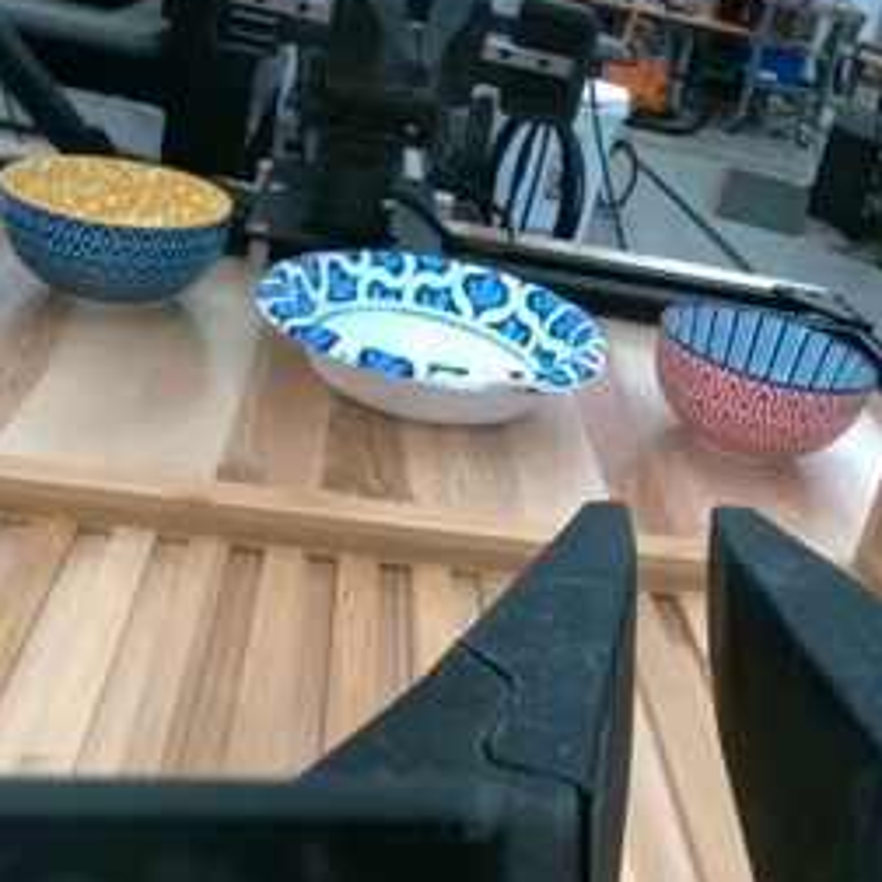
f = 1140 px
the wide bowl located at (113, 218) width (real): 10.6 cm.
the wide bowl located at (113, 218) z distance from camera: 61.5 cm.
